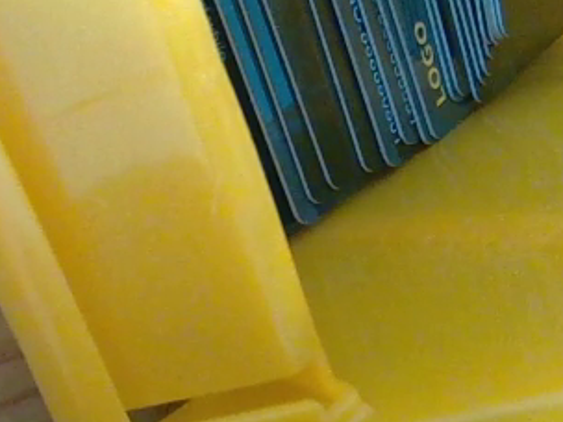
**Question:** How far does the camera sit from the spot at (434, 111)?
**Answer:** 13.5 centimetres.

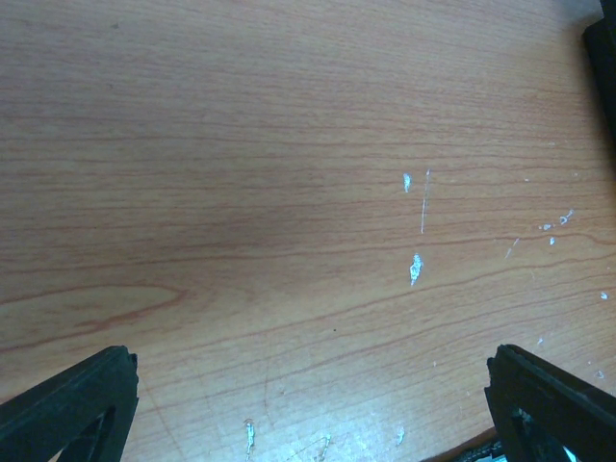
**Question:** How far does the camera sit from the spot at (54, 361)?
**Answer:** 10.7 centimetres.

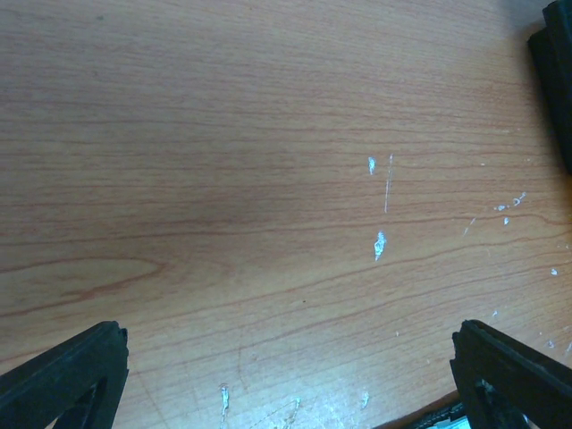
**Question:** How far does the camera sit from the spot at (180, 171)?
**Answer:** 12.8 centimetres.

